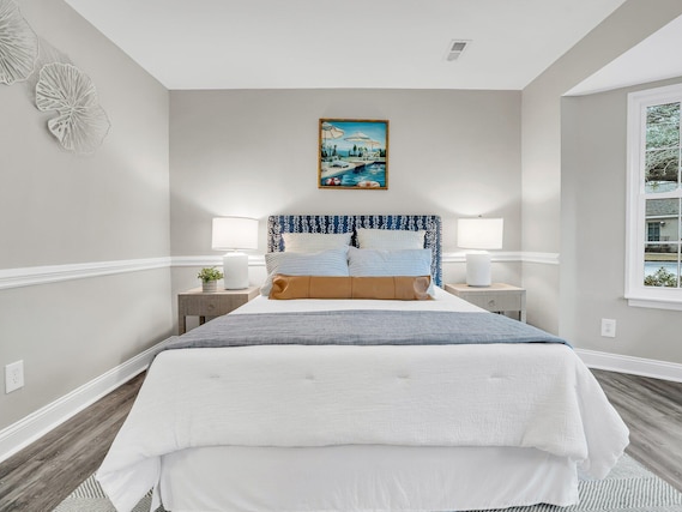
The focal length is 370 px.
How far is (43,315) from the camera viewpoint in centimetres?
222

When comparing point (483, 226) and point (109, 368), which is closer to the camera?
point (109, 368)

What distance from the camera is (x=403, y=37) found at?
8.93 feet

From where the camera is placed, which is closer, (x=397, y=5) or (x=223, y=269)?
(x=397, y=5)

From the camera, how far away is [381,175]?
3.65 metres

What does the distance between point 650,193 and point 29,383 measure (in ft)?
14.5

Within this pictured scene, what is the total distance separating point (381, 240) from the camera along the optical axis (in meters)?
3.33

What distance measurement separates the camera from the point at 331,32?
2675mm

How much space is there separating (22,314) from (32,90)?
125 centimetres

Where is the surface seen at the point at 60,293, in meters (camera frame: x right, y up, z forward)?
(-1.71, -0.23, 2.34)

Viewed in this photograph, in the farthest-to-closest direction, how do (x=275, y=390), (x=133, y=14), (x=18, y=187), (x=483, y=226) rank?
(x=483, y=226), (x=133, y=14), (x=18, y=187), (x=275, y=390)

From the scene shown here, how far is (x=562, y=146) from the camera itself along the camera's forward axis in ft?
9.98

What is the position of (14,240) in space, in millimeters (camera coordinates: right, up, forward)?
(-1720, 83, 2030)

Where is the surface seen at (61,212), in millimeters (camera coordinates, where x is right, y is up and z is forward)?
(-1710, 265, 2346)

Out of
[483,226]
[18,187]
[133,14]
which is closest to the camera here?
[18,187]

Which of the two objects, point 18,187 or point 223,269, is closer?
point 18,187

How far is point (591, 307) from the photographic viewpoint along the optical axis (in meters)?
3.07

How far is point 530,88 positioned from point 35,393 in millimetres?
4405

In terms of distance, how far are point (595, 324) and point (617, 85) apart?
1933 mm

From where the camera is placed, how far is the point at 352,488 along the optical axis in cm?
145

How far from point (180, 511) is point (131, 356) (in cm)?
191

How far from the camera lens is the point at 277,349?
1494mm

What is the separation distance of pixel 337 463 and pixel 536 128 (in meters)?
3.31
